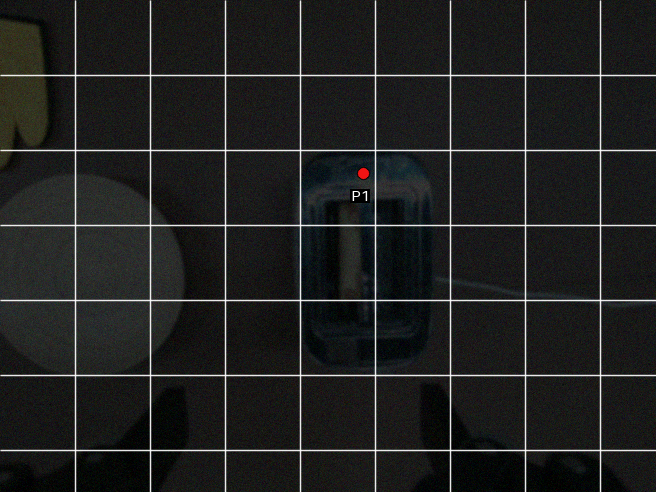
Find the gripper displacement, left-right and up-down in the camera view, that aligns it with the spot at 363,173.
Correction is 4.9 cm to the right and 10.8 cm up.
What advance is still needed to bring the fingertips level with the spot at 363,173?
27.6 cm.
